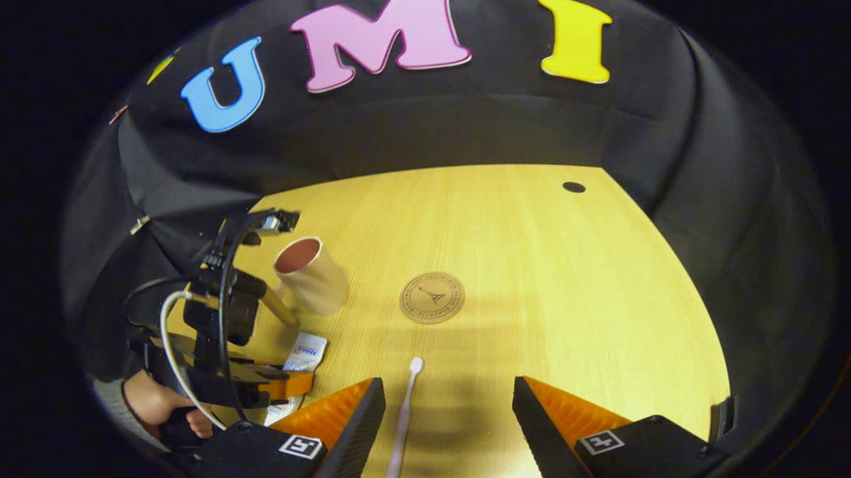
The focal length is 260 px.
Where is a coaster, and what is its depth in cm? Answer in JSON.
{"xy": [433, 292], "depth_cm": 35.5}
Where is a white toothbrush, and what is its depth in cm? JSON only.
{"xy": [415, 362], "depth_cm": 27.7}
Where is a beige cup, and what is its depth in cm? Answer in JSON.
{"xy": [311, 276], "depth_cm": 29.7}
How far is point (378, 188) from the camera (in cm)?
61.4
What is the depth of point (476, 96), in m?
0.450
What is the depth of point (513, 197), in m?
0.499
